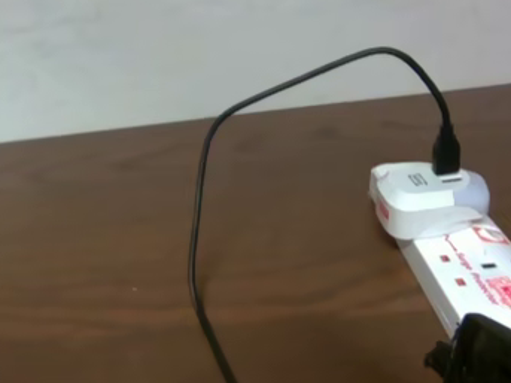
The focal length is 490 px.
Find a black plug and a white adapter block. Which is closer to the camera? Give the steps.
Black plug: at (447, 152), depth ≈ 33.3 cm
White adapter block: at (477, 276), depth ≈ 29.6 cm
Comparison: 29.6 < 33.3
Closer: white adapter block
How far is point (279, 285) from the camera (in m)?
0.343
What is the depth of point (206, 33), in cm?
56.0
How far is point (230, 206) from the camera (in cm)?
43.8
